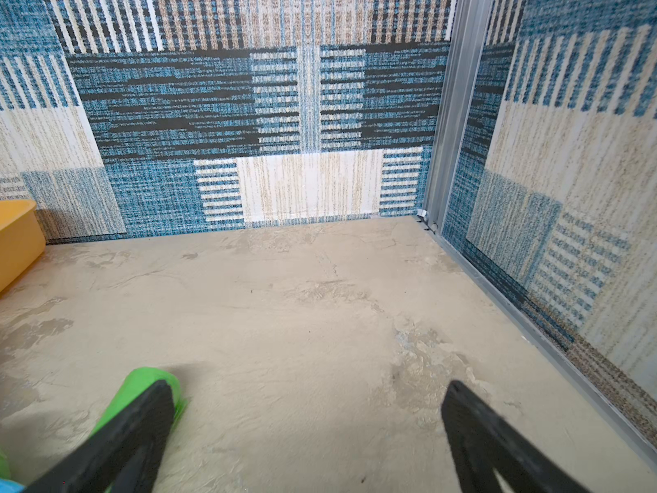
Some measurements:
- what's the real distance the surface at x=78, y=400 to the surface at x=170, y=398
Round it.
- 8 inches
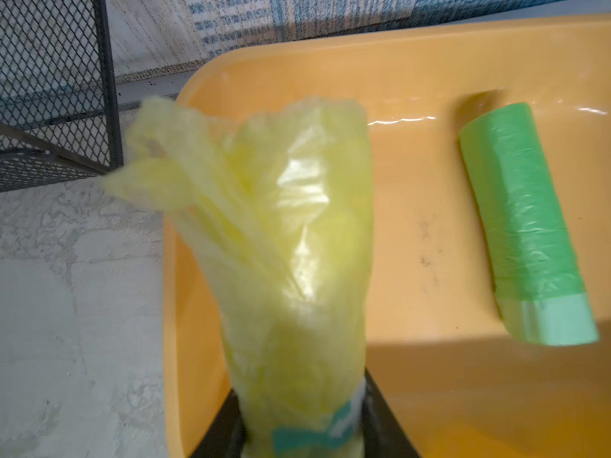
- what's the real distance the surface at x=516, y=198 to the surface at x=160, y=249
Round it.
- 10 inches
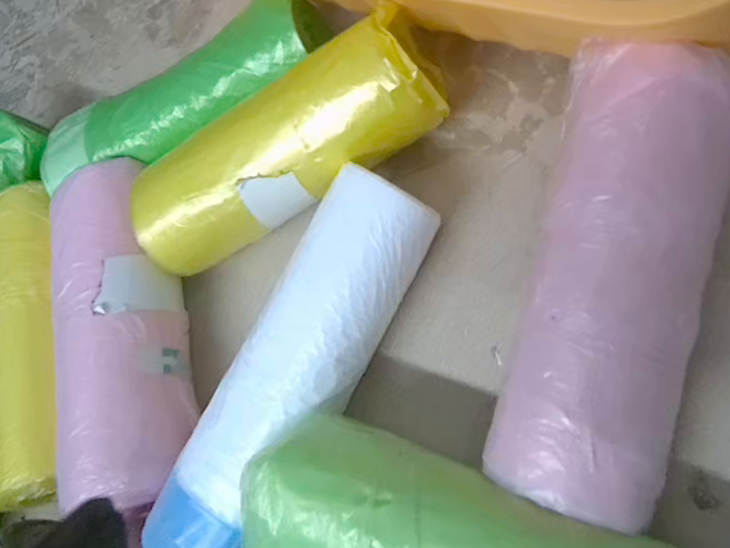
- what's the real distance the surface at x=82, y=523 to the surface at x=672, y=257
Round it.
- 6 inches
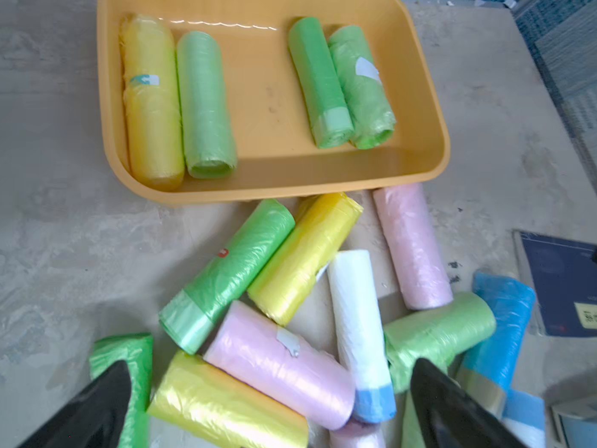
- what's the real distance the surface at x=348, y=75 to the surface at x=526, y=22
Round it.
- 21 inches
